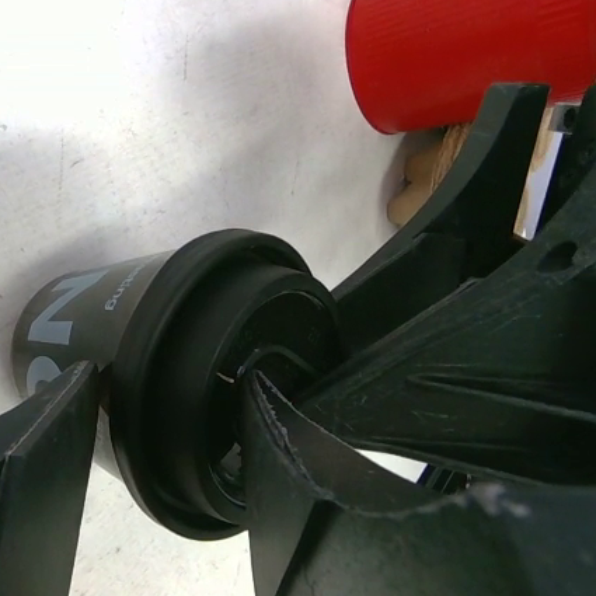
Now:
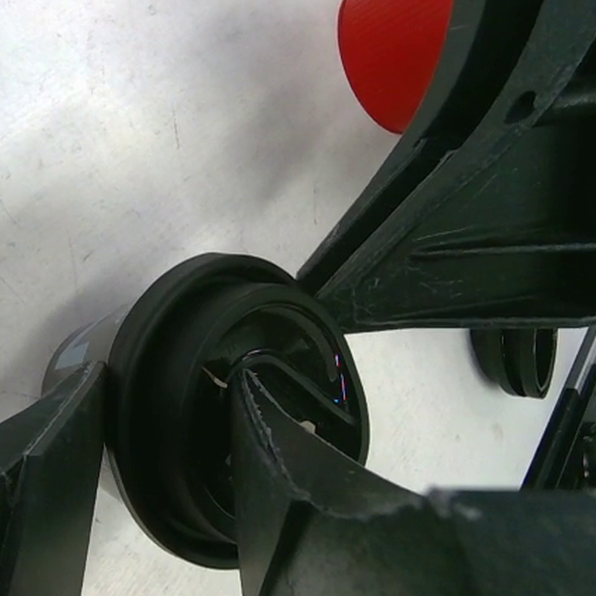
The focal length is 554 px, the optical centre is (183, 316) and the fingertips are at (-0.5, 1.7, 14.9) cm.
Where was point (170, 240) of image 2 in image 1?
[159, 170]
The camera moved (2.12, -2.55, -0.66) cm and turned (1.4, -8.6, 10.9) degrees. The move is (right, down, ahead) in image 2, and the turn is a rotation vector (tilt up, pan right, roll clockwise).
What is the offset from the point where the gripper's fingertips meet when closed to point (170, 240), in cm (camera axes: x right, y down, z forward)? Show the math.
Same point in image 1: (159, 170)
Lens distortion: small
Corrected for the turn = (159, 170) rotated by (-1.4, 8.6, -10.9) degrees = (216, 183)
Shift in y = 183 - 240 = -57 px
Pixels from centre = 183 - 316 = -133 px
Depth = (focal length * move down - pixels from centre * move ahead) / shift = (554 * (-2.55) - (-133) * (-0.66)) / (-57) = (-1412.7 - 87.78) / (-57) = -1500.48 / (-57) = 26.3 cm
Right of the camera = (x - centre x) * depth / focal length = (170 - 183) * 26.3 / 554 = -0.6 cm
Down from the camera = (y - centre y) * depth / focal length = (240 - 316) * 26.3 / 554 = -3.6 cm
From the fingertips = (right, down, depth) - fingertips = (-0.6, -3.6, 26.3) - (-0.5, 1.7, 14.9) = (-0.1, -5.3, 11.4) cm
Would closing now pinch that exact spot? no
